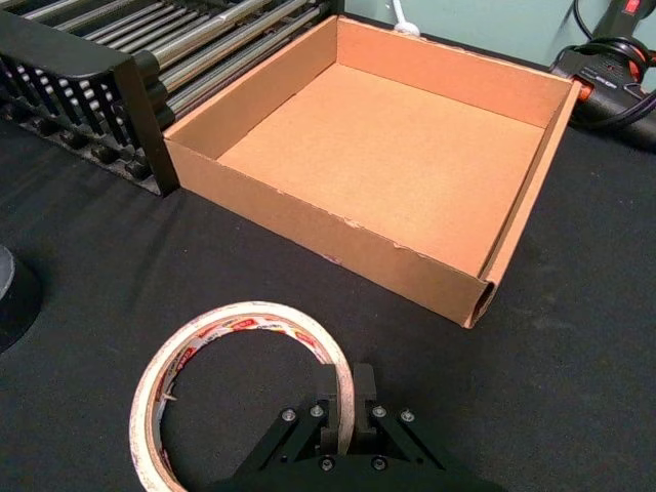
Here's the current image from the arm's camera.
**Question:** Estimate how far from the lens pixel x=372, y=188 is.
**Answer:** around 0.263 m

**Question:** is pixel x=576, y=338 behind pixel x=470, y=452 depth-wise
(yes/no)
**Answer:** yes

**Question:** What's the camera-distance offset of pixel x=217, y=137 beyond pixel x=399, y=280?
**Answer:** around 0.069 m

